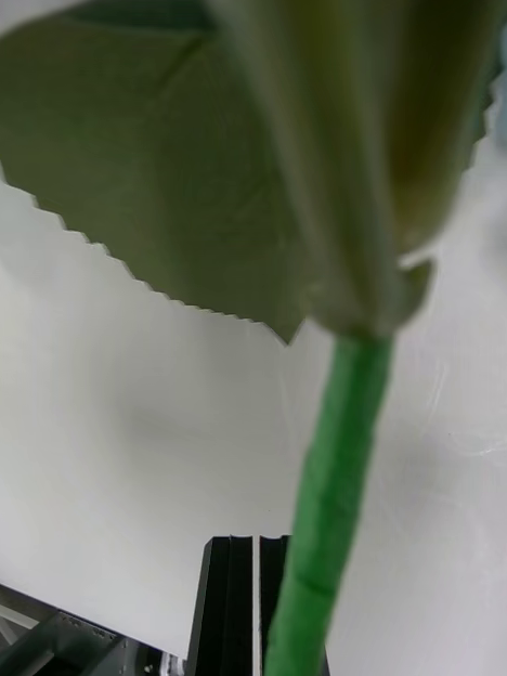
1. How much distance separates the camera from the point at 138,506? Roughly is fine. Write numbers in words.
twenty-two centimetres
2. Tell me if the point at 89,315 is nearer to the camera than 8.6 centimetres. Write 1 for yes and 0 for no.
0
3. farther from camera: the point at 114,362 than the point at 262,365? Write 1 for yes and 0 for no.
1
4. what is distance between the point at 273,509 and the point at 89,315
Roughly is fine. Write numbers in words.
eleven centimetres
